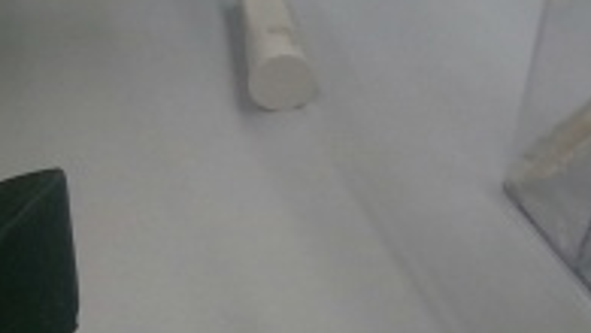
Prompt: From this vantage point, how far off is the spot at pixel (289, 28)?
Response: Roughly 275 millimetres

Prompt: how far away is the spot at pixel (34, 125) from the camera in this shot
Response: Roughly 270 millimetres

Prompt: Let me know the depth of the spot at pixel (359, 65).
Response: Roughly 292 millimetres

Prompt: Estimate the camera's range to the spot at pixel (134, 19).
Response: Roughly 325 millimetres

